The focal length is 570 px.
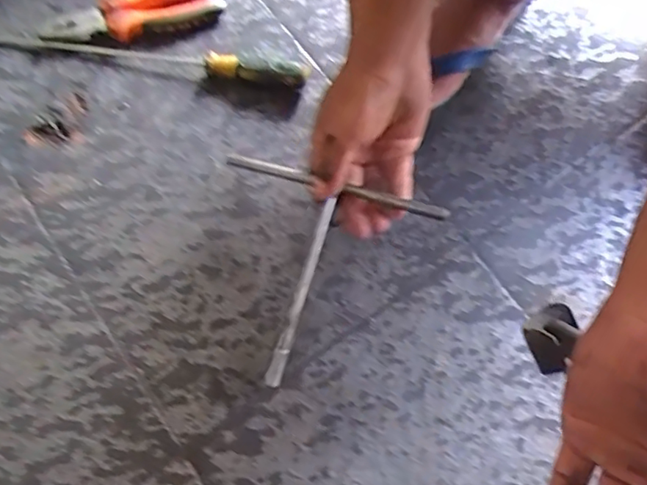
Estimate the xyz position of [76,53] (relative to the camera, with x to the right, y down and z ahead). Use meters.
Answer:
(-0.238, -0.182, 0.554)

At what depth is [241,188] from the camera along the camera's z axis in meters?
0.519

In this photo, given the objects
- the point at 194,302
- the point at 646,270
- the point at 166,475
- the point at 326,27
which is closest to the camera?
the point at 646,270

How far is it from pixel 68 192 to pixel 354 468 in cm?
34.3

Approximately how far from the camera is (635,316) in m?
0.266

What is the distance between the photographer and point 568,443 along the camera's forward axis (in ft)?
0.979

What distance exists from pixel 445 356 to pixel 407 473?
99 millimetres

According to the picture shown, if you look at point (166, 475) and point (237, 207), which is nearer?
point (166, 475)

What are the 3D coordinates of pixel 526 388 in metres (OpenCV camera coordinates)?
(0.168, 0.121, 0.467)

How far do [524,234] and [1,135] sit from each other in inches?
19.25

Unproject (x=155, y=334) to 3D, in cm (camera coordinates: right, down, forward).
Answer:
(-14.1, 7.8, 47.4)

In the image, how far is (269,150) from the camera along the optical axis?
1.745 feet

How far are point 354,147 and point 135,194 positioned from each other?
208 mm

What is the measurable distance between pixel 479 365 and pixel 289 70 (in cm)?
31.5

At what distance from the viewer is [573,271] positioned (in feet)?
1.647

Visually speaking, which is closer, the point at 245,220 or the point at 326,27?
the point at 245,220

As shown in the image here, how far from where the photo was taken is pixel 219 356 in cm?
46.8

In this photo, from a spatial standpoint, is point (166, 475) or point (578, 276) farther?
point (578, 276)

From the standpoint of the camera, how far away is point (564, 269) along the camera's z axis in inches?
19.73

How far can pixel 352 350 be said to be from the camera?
473 mm

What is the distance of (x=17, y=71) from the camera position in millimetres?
542

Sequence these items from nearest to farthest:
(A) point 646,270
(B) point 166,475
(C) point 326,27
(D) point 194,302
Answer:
(A) point 646,270, (B) point 166,475, (D) point 194,302, (C) point 326,27

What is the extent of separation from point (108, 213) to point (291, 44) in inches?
9.58
